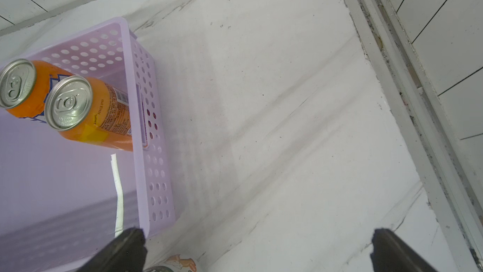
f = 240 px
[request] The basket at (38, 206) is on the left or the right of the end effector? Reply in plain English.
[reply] I'd say left.
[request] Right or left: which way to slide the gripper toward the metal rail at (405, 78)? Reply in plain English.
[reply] right
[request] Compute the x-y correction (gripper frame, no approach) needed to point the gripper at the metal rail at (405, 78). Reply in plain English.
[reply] It's 197 millimeters to the right and 24 millimeters down.
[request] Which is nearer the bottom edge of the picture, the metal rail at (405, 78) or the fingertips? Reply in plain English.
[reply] The fingertips are closer to the bottom edge than the metal rail at (405, 78).
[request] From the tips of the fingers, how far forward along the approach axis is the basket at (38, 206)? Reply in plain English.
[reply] 175 millimeters along the approach axis.
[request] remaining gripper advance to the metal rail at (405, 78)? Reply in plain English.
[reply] Approx. 244 millimeters.
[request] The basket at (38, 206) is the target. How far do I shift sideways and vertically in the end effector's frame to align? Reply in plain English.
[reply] The sideways and vertical offset from the gripper's axis to the basket at (38, 206) is 314 millimeters to the left and 179 millimeters down.
